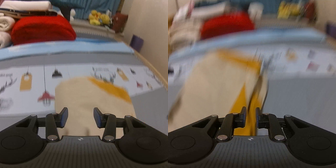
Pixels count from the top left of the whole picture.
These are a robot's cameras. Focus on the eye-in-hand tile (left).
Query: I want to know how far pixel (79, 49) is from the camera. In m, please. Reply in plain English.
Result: Pixel (79, 49) appears at a camera distance of 0.777 metres.
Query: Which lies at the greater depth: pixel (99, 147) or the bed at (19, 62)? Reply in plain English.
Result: For pixel (99, 147) versus the bed at (19, 62), the deeper object is the bed at (19, 62).
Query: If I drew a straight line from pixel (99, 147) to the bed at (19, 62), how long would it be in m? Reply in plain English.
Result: Pixel (99, 147) and the bed at (19, 62) sit about 0.664 metres from each other.
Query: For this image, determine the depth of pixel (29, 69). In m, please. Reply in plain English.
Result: The z-distance from the camera to pixel (29, 69) is 0.490 metres.
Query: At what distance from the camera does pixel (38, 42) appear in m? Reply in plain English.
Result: The depth of pixel (38, 42) is 0.701 metres.
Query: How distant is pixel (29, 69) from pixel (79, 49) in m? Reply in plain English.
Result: The distance separating pixel (79, 49) and pixel (29, 69) is roughly 0.454 metres.
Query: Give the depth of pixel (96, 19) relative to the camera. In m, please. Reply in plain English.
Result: The scene depth at pixel (96, 19) is 1.254 metres.
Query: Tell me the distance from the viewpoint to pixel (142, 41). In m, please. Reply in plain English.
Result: From the lens, pixel (142, 41) is about 1.263 metres away.
